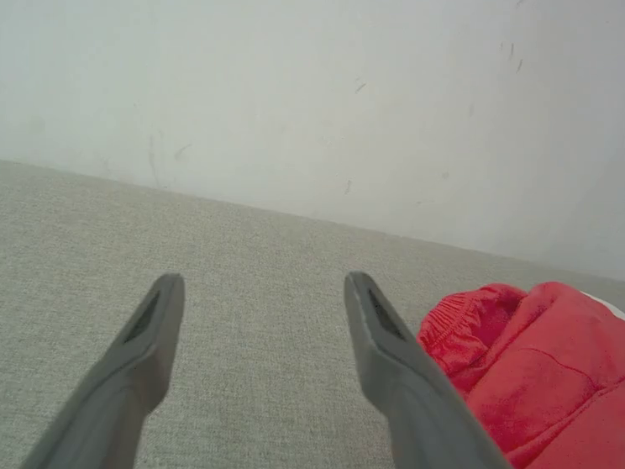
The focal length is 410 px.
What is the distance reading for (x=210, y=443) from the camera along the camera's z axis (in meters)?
0.185

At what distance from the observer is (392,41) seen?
474mm

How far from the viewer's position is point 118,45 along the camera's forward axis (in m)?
0.439

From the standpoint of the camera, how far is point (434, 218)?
0.613 m

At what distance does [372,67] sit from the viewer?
48.7cm

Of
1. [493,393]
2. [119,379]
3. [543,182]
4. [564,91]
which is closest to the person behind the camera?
[119,379]

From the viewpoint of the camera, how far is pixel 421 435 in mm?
68

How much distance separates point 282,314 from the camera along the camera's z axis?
10.66 inches

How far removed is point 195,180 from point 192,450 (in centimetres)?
41.0

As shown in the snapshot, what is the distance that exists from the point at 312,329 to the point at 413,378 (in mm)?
196

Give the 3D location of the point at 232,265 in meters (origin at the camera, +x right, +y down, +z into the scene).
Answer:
(-0.061, 0.023, 0.305)

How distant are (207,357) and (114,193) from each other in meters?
0.215

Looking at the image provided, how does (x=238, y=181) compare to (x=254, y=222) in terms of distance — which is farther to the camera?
(x=238, y=181)

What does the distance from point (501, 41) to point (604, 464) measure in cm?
44.6

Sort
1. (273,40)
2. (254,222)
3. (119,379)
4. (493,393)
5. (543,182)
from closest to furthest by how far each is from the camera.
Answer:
(119,379), (493,393), (254,222), (273,40), (543,182)

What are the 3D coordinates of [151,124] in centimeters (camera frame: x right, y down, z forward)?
(-20.0, -13.5, 49.2)

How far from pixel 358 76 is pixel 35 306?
16.19 inches

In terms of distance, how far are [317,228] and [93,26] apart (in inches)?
13.03

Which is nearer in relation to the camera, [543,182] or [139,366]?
[139,366]

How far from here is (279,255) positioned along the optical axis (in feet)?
1.097

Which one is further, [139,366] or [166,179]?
[166,179]

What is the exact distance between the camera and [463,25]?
47.4 cm

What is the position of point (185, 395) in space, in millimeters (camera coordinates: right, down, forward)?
(-63, 80, 200)
